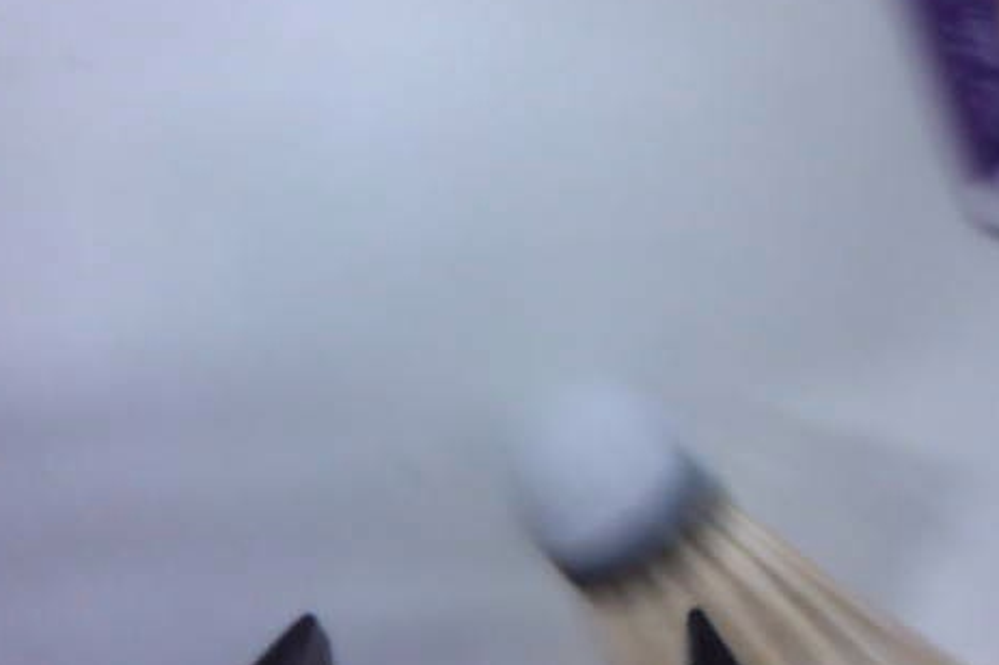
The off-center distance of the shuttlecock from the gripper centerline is 1.5cm to the right.
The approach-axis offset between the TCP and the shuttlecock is 5.3cm.
